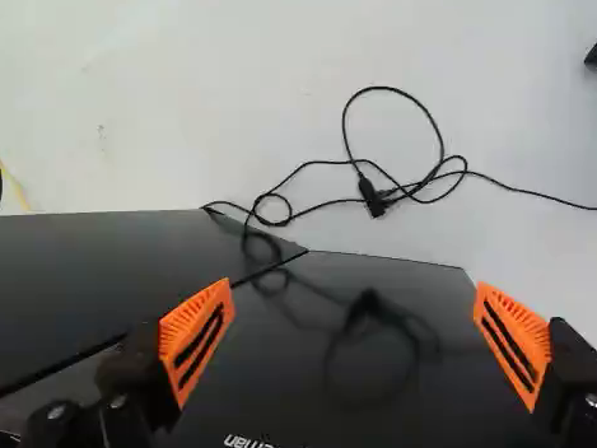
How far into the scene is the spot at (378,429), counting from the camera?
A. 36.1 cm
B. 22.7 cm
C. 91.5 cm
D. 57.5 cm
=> B
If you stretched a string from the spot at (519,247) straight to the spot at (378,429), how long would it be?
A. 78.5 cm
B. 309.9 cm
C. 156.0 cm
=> A
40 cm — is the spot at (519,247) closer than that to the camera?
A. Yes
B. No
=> B
